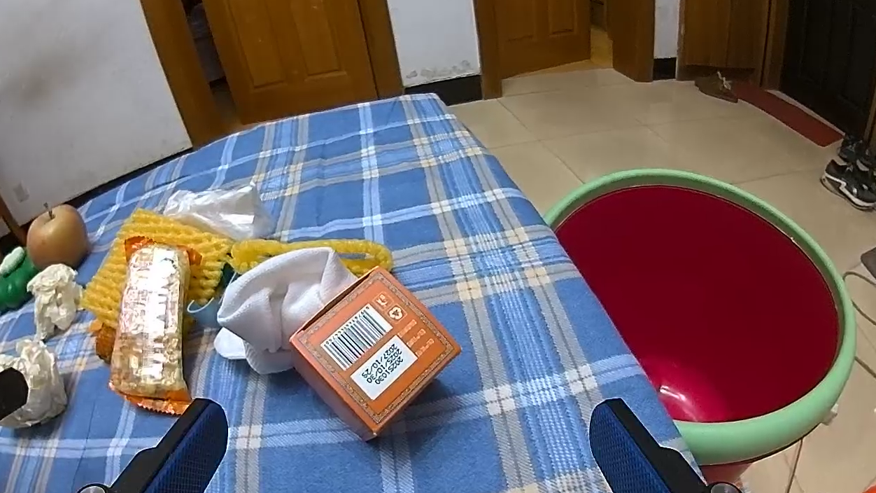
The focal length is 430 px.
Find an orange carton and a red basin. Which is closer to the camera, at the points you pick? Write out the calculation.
Orange carton: pixel (372, 351), depth ≈ 14.3 cm
Red basin: pixel (708, 302), depth ≈ 34.0 cm
Comparison: 14.3 < 34.0
Closer: orange carton
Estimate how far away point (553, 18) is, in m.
1.96
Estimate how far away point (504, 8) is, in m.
1.82
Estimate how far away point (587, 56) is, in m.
2.17
